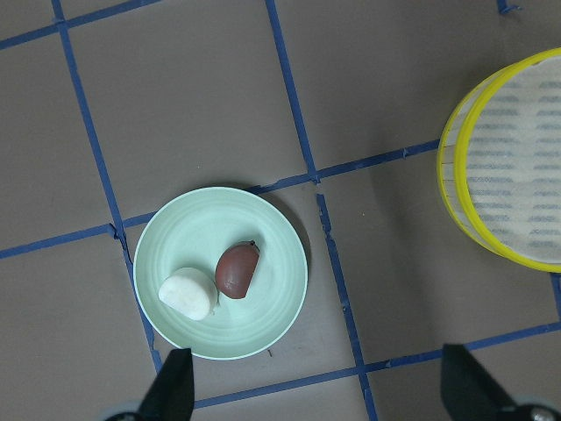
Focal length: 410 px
How wide does the brown bun seen at (x=237, y=269) measure?
Options: 42 mm | 197 mm | 91 mm
42 mm
how long is the brown bun seen at (x=237, y=269)
Options: 64 mm | 122 mm
64 mm
Is the white bun seen at (x=189, y=294) small enough across to fit a 100 mm opening?
Options: No | Yes
Yes
